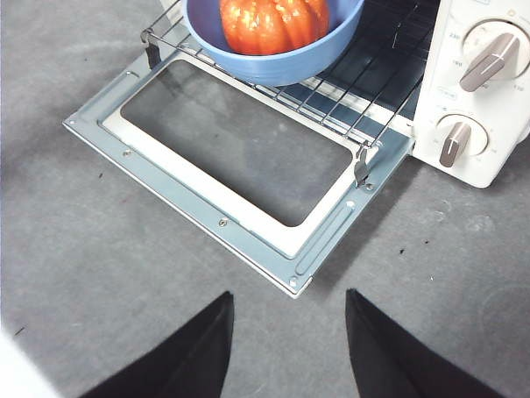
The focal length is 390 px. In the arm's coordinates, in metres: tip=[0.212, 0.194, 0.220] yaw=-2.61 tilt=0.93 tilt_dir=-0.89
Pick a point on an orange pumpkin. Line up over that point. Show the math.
Orange pumpkin: pixel (259, 26)
Spot straight below the gripper: (335, 388)
Offset right in the picture ≈ -0.031 m
Offset up in the picture ≈ 0.217 m
Picture right, in the arm's axes = (cos(yaw), sin(yaw)) = (cos(-2.61), sin(-2.61)) = (-0.862, -0.507)
Picture up, in the arm's axes = (-sin(yaw), cos(yaw)) = (0.507, -0.862)
Move = offset right × picture right + offset up × picture up = -0.031 × (-0.862, -0.507) + 0.217 × (0.507, -0.862) = (0.137, -0.171) m
Target = tip + move = (0.212, 0.194) + (0.137, -0.171) = (0.349, 0.023) m
Length of the move = √(0.137² + (-0.171)²) = 0.219 m
Lined up already (within 0.02 m)? 0.219 ≥ 0.02, so no
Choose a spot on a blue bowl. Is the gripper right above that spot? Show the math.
Blue bowl: pixel (289, 67)
Spot straight below the gripper: (335, 388)
Offset right in the picture ≈ -0.012 m
Offset up in the picture ≈ 0.188 m
Picture right, in the arm's axes = (cos(yaw), sin(yaw)) = (cos(-2.61), sin(-2.61)) = (-0.862, -0.507)
Picture up, in the arm's axes = (-sin(yaw), cos(yaw)) = (0.507, -0.862)
Move = offset right × picture right + offset up × picture up = -0.012 × (-0.862, -0.507) + 0.188 × (0.507, -0.862) = (0.106, -0.156) m
Target = tip + move = (0.212, 0.194) + (0.106, -0.156) = (0.318, 0.038) m
Length of the move = √(0.106² + (-0.156)²) = 0.189 m
Lined up (within 0.02 m)? 0.189 ≥ 0.02, so no
